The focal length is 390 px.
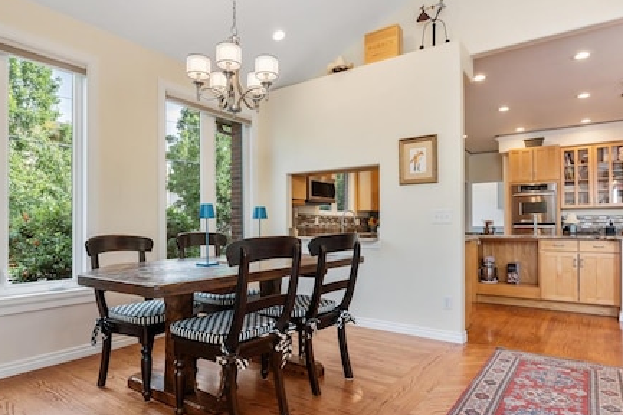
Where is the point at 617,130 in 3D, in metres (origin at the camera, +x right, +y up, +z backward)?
(4.85, 1.21, -6.42)

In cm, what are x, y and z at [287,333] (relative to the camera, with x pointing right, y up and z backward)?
(-14, -69, -213)

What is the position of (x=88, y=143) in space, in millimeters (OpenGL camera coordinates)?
(-1799, 510, -3157)

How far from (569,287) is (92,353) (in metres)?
4.94

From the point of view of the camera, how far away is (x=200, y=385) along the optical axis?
246cm

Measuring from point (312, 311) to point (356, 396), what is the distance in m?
0.56

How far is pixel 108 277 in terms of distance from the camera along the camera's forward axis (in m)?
1.97

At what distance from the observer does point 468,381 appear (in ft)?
8.44

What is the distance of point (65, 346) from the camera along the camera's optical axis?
2906 mm

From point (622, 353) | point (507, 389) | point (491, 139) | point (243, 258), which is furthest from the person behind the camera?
point (491, 139)

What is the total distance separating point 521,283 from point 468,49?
10.4ft

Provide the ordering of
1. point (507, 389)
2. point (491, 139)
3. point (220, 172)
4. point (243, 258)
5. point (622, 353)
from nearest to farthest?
point (243, 258) → point (507, 389) → point (622, 353) → point (220, 172) → point (491, 139)

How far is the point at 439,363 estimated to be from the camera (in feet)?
9.51

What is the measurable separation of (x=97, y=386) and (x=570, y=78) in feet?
18.3

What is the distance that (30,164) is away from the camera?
2912 mm

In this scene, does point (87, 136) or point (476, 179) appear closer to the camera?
point (87, 136)

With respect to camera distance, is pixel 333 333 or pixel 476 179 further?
pixel 476 179

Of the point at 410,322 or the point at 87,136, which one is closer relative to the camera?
the point at 87,136

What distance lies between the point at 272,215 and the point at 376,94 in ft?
6.05

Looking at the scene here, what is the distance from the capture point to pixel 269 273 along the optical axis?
2203mm

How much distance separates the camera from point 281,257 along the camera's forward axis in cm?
194

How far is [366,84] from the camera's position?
4151 millimetres

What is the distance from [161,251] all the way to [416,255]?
7.87 ft
